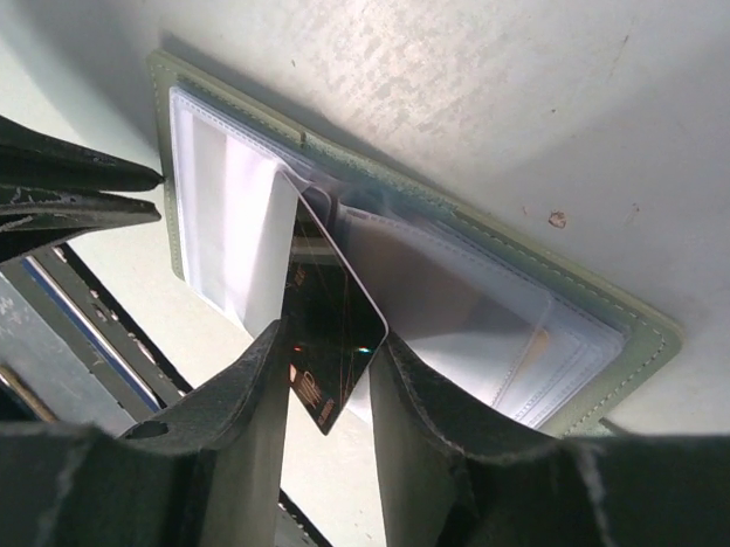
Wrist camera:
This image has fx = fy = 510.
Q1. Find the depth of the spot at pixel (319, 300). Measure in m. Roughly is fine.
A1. The camera is 0.15 metres from the spot at pixel (319, 300).

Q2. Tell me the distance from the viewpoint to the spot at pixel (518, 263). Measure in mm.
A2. Approximately 125 millimetres.

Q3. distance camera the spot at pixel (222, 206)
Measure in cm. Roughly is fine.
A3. Approximately 16 centimetres.

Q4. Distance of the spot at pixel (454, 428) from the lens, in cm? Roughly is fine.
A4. Around 7 centimetres.

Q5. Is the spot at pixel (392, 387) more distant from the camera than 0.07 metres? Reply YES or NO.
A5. YES

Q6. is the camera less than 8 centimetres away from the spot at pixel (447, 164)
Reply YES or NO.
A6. NO

